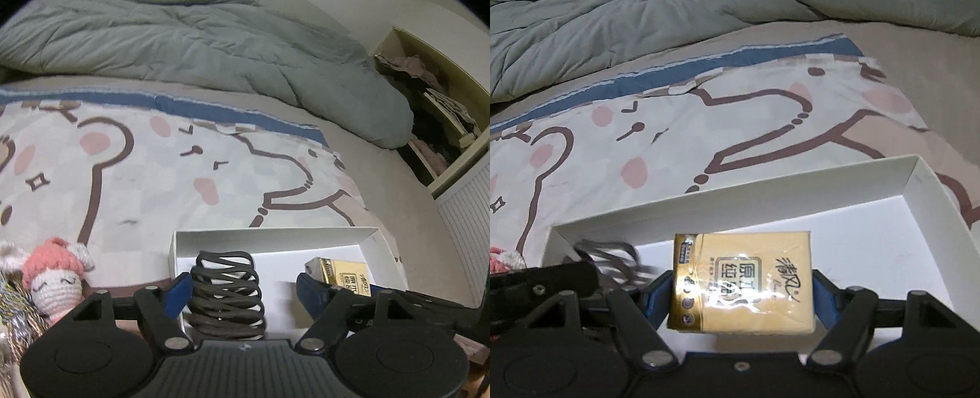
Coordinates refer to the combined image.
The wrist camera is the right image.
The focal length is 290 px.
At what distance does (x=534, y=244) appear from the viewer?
0.836 feet

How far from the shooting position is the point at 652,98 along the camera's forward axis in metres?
0.37

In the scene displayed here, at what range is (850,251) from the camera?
0.21 m

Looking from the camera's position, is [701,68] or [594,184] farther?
[701,68]

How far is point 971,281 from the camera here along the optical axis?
0.15m

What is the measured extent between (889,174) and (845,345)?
0.637 feet

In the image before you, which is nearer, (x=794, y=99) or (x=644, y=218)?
(x=644, y=218)

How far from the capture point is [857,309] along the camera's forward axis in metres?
0.08

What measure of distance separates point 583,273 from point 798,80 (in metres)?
0.33

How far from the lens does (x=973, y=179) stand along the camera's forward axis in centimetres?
19.9

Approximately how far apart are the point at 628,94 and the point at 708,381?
1.395ft

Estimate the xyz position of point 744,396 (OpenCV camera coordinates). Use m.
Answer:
(0.002, 0.037, 0.045)

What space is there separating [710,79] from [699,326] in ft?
1.11

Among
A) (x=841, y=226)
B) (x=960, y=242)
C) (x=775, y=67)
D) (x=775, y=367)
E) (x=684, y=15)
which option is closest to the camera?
(x=775, y=367)

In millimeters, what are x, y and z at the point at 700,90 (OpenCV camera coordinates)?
(-45, -142, 360)

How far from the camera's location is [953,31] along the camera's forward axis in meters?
0.48

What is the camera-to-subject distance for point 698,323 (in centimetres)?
11.4

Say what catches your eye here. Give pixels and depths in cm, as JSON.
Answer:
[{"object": "gold tissue pack", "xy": [743, 282], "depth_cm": 12.3}]
